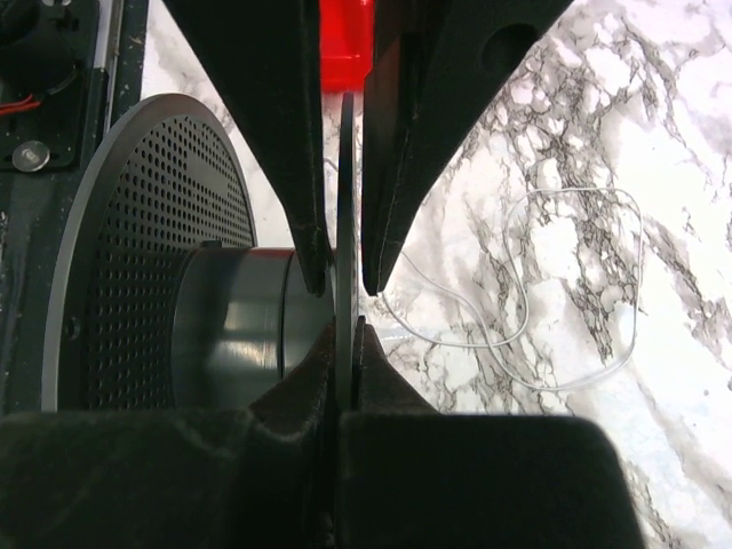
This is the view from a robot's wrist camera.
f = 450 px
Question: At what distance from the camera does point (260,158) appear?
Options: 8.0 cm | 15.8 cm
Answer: 8.0 cm

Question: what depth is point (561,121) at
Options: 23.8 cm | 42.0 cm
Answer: 42.0 cm

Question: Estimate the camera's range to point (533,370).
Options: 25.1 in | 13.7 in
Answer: 13.7 in

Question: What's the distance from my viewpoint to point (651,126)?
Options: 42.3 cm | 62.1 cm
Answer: 42.3 cm

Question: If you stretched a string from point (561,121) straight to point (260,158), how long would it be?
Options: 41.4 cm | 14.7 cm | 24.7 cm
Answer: 41.4 cm

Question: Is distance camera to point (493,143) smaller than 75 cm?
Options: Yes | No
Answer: Yes

